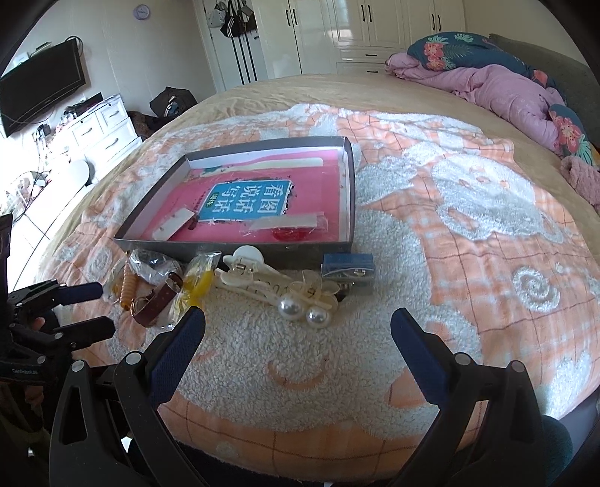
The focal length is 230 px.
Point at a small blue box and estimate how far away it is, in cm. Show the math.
Location: (348, 264)
Opposite edges: (321, 273), (375, 274)
Span in pixels = sqrt((375 - 321)^2 + (274 - 273)^2) = 54 px
Actual span: about 4.3 cm
Depth = focal length * actual span / span in pixels = 230 * 4.3 / 54 = 18.3 cm
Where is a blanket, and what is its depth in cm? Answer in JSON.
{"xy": [468, 209], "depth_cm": 23.5}
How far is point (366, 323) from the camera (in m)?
0.165
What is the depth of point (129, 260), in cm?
21.8
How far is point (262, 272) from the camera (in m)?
0.186
